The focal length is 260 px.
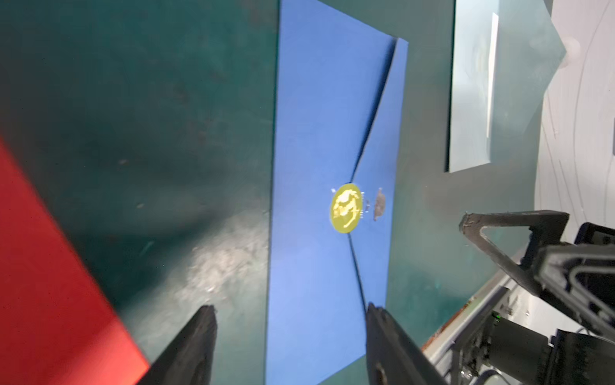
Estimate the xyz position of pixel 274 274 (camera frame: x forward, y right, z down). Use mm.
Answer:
(146, -18, 41)

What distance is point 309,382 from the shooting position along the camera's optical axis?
0.582 ft

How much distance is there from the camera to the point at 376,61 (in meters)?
0.177

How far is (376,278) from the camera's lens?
213 mm

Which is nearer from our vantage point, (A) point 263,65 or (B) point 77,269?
(B) point 77,269

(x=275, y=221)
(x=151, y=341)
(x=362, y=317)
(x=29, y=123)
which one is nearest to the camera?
(x=29, y=123)

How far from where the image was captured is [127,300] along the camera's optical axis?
100mm

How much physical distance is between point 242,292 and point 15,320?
0.080 m

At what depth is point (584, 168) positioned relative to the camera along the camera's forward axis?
511mm

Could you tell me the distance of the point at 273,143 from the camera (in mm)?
133

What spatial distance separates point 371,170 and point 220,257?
0.384ft

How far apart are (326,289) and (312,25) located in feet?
0.489

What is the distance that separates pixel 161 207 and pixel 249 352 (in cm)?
8.7

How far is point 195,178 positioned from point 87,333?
64 mm

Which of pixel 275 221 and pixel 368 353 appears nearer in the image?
pixel 368 353

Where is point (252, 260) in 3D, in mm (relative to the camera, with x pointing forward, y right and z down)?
(135, -28, 32)

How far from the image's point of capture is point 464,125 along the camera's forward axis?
0.914ft

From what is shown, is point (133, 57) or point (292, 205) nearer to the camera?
point (133, 57)

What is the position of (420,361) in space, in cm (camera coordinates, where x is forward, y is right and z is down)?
(7.3, 2.9, 4.1)

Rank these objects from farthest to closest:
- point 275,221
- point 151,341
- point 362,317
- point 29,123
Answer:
point 362,317, point 275,221, point 151,341, point 29,123

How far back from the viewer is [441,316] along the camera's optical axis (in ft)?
1.020

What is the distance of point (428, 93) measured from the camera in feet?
0.751

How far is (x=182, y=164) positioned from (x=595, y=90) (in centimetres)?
69.7
